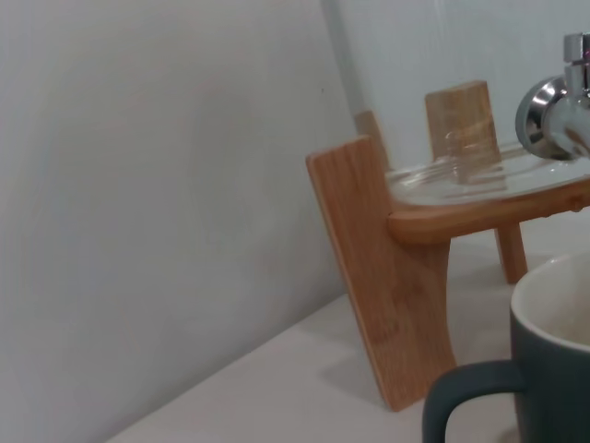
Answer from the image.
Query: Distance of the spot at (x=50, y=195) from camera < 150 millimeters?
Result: no
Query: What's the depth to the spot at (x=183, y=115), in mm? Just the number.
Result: 385
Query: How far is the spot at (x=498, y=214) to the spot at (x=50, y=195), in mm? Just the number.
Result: 250
